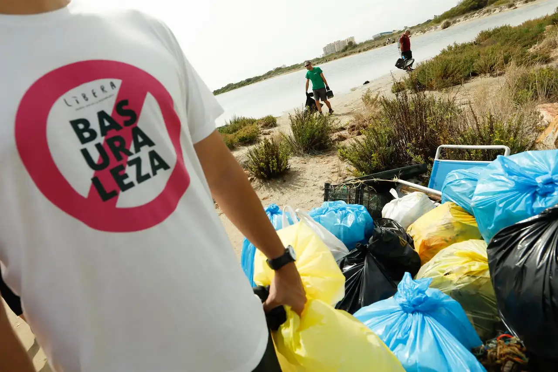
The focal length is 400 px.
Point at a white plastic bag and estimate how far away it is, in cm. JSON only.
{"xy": [317, 230], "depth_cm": 154.4}
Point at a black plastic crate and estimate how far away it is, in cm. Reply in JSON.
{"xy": [358, 196], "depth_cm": 214.7}
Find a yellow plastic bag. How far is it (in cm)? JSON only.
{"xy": [321, 317], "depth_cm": 90.4}
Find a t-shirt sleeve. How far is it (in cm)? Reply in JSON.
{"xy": [194, 93], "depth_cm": 82.7}
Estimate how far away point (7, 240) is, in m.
0.64
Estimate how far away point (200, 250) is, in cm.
73.4
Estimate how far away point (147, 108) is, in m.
0.72
